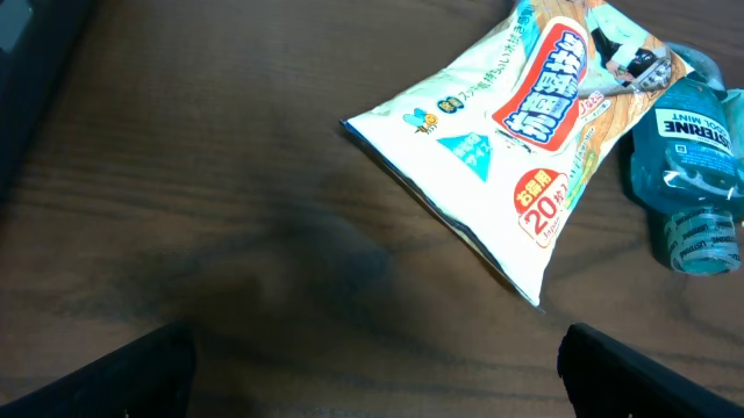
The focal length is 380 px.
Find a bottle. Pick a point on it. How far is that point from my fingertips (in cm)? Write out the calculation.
Where the fingertips would meet: pixel (371, 342), depth ≈ 9.5 cm
Bottle: pixel (686, 173), depth ≈ 22.4 cm
Ahead = object depth - fingertip depth = 22.4 - 9.5 = 12.9 cm
Right of the fingertips ≈ 18.8 cm
Down from the fingertips ≈ -5.5 cm
Distance = √(ahead² + right² + down²) = √(12.9² + 18.8² + (-5.5)²) = 23.5 cm
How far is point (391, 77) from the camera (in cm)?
24.7
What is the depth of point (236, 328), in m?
0.168
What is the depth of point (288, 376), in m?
0.166
